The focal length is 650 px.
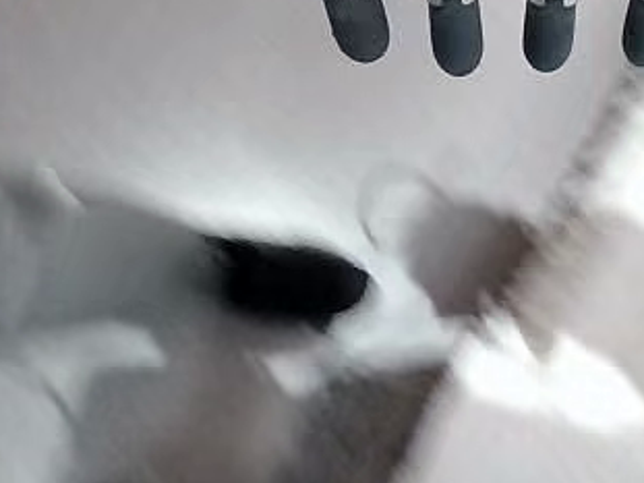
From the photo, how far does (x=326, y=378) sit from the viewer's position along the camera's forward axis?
63.6 cm

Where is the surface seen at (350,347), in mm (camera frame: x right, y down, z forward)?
(29, 102, 634)

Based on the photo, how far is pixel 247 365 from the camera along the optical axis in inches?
26.20

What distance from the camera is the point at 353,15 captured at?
0.16 meters

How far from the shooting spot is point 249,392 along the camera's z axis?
0.67 m

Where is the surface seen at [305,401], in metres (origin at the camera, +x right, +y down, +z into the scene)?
(-0.013, 0.152, 0.638)

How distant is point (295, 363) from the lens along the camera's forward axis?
645 millimetres

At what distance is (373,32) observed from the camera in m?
0.17

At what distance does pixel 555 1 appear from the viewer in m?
0.16

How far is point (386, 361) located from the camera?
61.5 cm

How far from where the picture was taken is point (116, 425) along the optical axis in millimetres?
697
